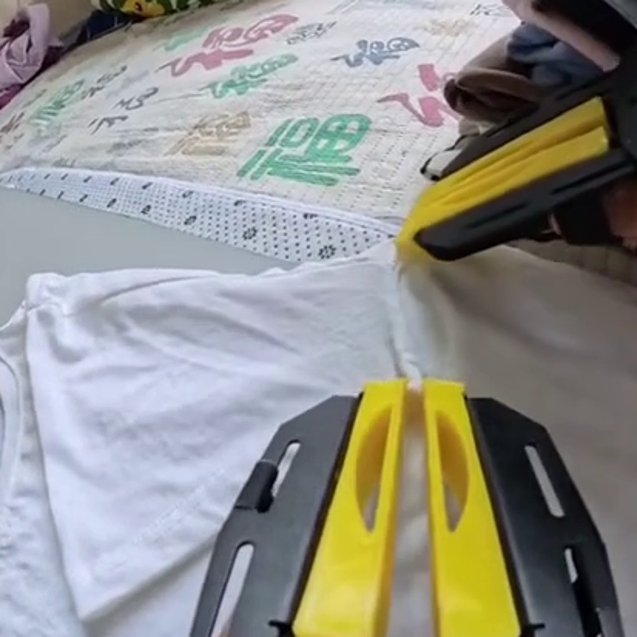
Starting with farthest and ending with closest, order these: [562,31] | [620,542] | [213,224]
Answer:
[213,224], [562,31], [620,542]

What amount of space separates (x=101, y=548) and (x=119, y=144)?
467 mm

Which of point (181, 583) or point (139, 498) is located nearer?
point (181, 583)

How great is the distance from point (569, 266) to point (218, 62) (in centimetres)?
57.8

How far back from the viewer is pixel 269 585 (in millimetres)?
65

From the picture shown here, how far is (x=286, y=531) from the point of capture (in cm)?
7.5

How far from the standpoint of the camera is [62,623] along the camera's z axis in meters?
0.172

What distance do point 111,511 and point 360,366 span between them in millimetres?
147

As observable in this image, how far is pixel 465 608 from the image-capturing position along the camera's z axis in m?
0.056

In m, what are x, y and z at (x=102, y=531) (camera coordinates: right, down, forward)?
(-0.115, 0.102, 0.193)

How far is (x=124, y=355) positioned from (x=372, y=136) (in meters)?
0.244

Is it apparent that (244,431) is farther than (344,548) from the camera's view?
Yes

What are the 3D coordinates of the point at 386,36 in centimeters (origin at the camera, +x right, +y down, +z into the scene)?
(6.5, -34.3, 46.4)

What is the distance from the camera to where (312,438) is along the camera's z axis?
99 millimetres

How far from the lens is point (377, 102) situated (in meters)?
0.366

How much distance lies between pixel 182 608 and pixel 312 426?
0.128 meters

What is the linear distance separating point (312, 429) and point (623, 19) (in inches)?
9.71

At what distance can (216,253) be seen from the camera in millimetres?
291

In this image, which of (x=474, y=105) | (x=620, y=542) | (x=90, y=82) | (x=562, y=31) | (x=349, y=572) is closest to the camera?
(x=349, y=572)

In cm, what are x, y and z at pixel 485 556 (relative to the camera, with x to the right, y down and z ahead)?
(2.8, 4.1, 6.4)

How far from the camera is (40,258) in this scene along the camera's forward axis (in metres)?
0.390

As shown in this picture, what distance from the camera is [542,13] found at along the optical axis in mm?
198

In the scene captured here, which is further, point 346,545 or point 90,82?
point 90,82
